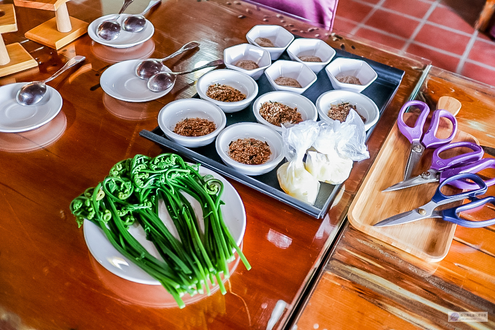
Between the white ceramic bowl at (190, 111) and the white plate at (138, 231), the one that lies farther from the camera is the white ceramic bowl.
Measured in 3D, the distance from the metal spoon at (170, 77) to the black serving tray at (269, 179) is 280 mm.
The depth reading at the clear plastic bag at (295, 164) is 749 mm.
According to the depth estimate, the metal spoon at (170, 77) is 920 mm from the camera.
